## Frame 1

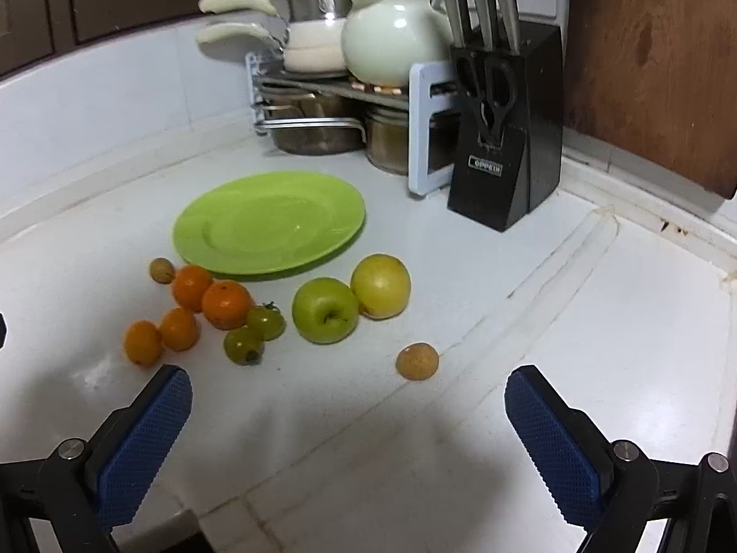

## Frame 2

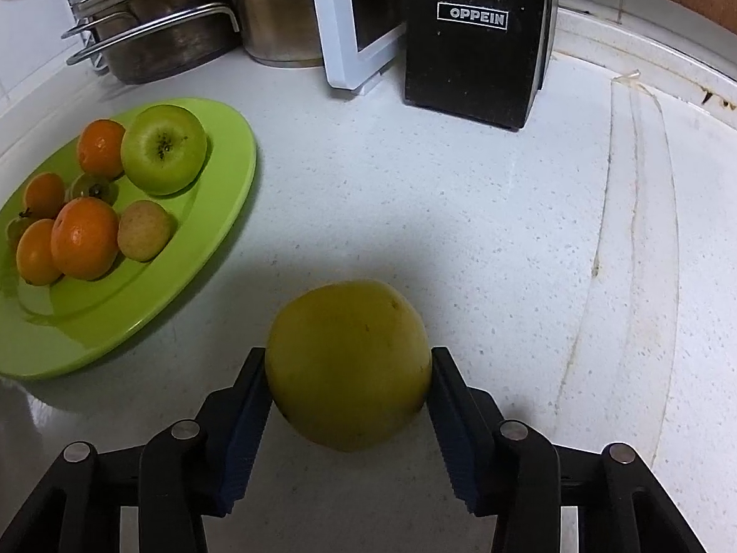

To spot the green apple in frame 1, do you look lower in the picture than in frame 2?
Yes.
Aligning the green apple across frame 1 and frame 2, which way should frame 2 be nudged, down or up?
Down.
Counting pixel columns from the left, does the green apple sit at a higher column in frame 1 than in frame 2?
Yes.
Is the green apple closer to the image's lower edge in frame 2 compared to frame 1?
No.
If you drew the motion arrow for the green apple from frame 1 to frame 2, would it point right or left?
Left.
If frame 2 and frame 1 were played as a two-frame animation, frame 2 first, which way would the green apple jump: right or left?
Right.
